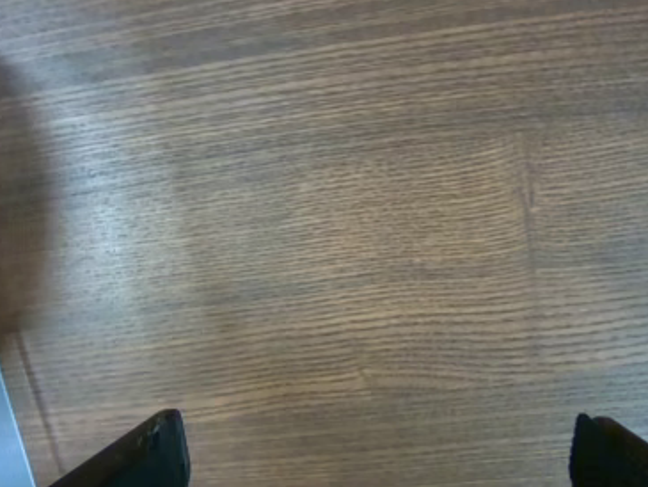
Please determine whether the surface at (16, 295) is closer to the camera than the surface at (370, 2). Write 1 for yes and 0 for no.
0
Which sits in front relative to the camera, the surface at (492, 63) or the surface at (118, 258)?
the surface at (492, 63)
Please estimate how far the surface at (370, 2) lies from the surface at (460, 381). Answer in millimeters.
160 millimetres
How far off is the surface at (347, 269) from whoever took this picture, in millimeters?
243 millimetres
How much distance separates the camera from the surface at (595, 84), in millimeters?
214 millimetres
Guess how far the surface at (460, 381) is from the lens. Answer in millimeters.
240 millimetres
